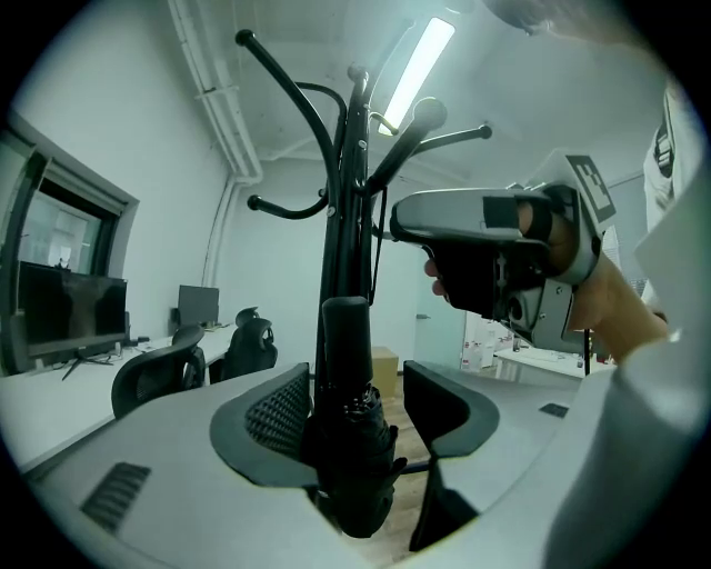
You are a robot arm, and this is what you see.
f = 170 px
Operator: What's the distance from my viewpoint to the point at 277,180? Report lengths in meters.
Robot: 2.244 m
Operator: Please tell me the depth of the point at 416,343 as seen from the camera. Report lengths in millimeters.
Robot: 2638 mm
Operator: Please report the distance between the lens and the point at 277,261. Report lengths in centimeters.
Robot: 219.0 cm
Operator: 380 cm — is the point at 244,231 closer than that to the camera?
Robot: yes
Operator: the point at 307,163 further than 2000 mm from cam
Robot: yes
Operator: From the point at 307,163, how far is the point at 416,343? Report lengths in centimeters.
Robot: 352.0 cm
